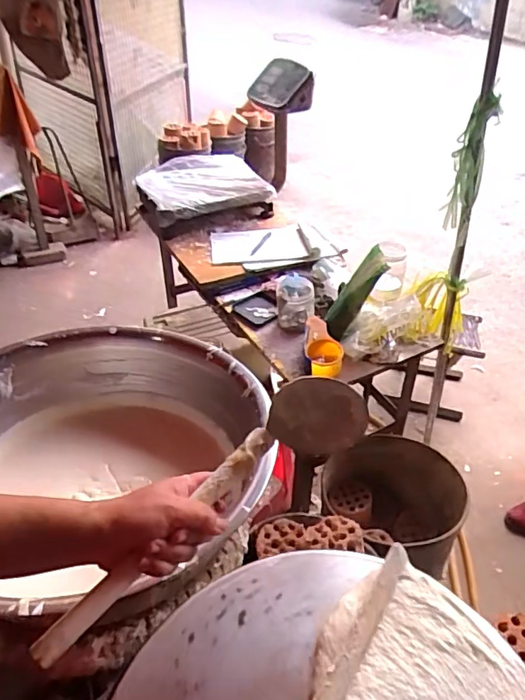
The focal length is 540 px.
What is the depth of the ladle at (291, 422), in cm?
48.2
